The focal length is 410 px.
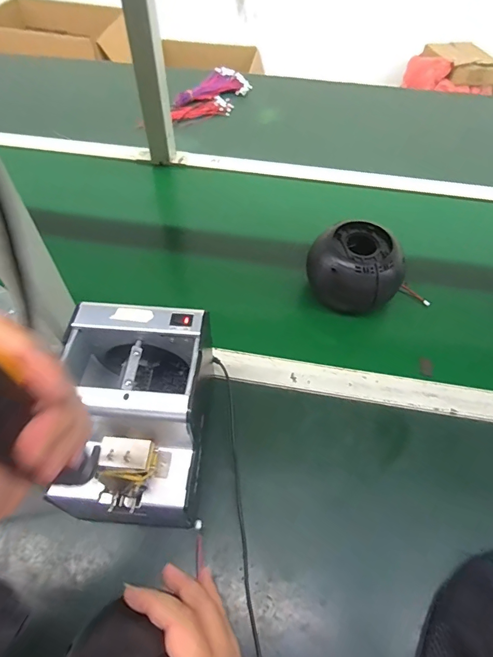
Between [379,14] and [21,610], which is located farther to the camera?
[379,14]

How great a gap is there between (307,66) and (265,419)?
7.840 ft

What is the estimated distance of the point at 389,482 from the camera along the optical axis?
0.438 meters

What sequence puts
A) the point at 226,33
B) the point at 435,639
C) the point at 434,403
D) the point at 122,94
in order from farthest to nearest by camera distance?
1. the point at 226,33
2. the point at 122,94
3. the point at 434,403
4. the point at 435,639

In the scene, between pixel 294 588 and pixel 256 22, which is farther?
pixel 256 22

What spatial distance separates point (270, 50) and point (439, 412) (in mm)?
2281

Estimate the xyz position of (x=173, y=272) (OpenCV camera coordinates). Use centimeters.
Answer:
(-15.4, -11.8, 85.7)

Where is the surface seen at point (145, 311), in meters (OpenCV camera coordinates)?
(-0.096, -0.016, 0.389)

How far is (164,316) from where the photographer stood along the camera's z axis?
38.8 centimetres

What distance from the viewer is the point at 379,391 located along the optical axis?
50.8 cm

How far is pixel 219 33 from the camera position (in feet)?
6.582

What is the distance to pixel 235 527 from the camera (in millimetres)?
417

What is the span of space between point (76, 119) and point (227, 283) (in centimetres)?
84.6

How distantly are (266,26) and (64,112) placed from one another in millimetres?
1356

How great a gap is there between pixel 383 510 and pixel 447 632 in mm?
108

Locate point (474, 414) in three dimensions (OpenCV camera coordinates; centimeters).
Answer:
(27.6, 10.4, 49.4)

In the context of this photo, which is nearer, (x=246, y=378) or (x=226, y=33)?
(x=246, y=378)

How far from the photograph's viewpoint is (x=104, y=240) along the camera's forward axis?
78.2 centimetres

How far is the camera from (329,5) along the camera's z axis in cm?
205.6

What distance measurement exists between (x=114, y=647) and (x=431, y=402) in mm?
408

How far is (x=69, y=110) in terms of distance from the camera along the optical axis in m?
1.254

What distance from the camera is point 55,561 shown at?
39.6 cm

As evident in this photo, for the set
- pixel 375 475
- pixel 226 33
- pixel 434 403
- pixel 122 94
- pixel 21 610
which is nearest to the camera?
pixel 21 610
